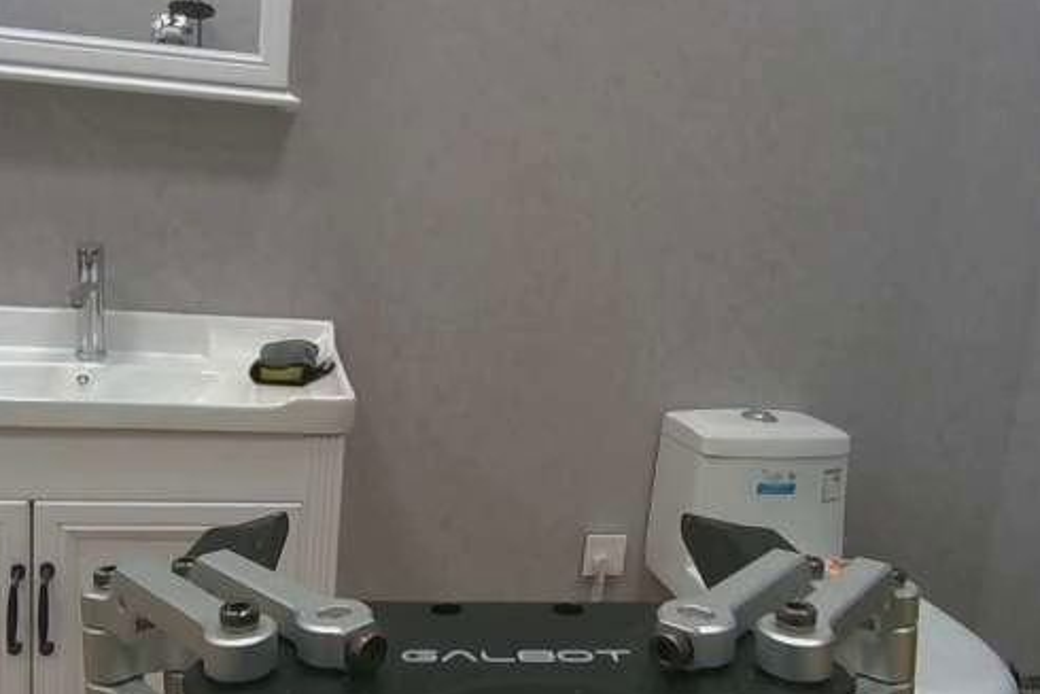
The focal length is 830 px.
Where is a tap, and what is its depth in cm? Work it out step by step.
Position in the image: (85, 296)
Endpoints: (88, 243), (88, 361)
Span in pixels = 361 − 243 = 118 px
Real span ≈ 19.4 cm
Distance from the camera = focal length × real span ÷ span in pixels = 830 × 19.4 ÷ 118 = 136.5 cm
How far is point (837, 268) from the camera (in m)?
1.69
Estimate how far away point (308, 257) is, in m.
1.47
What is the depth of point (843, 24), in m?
1.60
